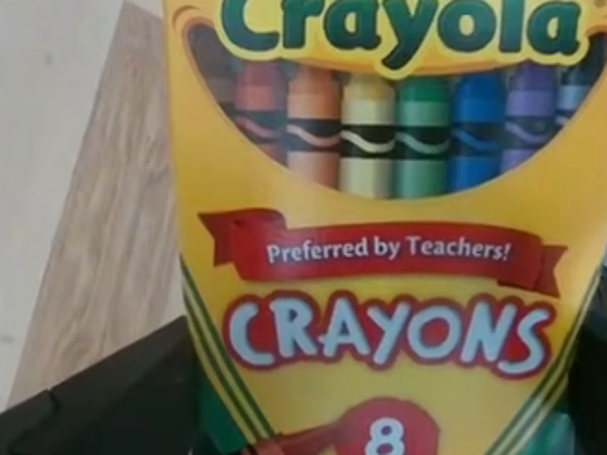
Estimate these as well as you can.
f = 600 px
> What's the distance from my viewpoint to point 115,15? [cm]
25.0 centimetres
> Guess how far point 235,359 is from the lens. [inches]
3.7 inches
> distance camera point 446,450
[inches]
3.8 inches
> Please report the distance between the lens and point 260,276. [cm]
9.1 centimetres
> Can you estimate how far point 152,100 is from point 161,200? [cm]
4.2 centimetres
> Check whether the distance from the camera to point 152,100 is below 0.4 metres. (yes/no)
yes
